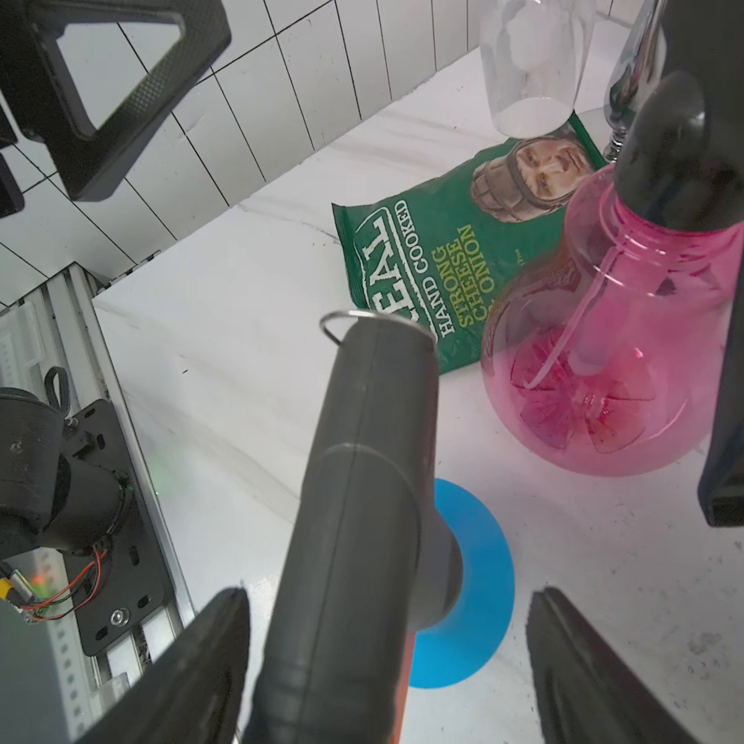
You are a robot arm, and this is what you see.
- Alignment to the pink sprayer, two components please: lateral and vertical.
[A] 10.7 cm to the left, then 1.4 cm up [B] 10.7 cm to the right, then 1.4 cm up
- B
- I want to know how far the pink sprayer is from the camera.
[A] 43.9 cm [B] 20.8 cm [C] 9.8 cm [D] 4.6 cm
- B
